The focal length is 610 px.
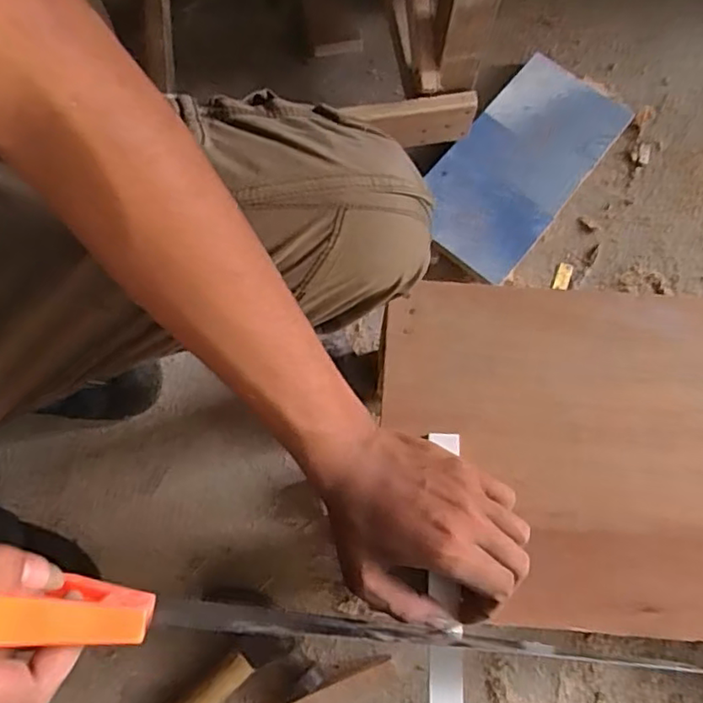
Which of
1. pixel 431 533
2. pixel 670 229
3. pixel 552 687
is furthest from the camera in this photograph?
pixel 670 229

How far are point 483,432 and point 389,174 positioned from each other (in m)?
0.180

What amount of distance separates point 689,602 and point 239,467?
402 millimetres

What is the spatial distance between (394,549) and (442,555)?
0.089 feet

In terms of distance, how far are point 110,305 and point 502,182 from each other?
1.517ft

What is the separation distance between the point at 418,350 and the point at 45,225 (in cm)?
24.5

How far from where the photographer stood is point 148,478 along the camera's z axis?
61.0 cm

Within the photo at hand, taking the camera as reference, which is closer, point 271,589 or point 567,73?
point 271,589

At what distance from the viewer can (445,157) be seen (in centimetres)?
66.9

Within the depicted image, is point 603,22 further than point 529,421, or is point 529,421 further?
point 603,22

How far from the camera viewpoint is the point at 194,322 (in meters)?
0.288

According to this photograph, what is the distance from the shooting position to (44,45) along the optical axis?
8.24 inches

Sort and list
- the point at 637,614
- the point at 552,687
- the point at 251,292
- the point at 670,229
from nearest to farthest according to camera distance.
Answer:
1. the point at 251,292
2. the point at 637,614
3. the point at 552,687
4. the point at 670,229

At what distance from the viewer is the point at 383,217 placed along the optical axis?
370 millimetres

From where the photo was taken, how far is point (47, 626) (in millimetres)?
269

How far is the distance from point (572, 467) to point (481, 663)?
27.0 centimetres

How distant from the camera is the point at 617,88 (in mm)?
708

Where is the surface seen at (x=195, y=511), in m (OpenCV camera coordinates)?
(-0.155, 0.159, 0.606)

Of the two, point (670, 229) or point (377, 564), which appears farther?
point (670, 229)

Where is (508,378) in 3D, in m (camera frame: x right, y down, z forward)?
(0.108, 0.018, 0.417)

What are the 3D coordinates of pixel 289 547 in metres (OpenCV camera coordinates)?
(-0.061, 0.192, 0.595)

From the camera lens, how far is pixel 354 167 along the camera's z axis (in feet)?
1.207

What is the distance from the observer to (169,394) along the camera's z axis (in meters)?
0.633
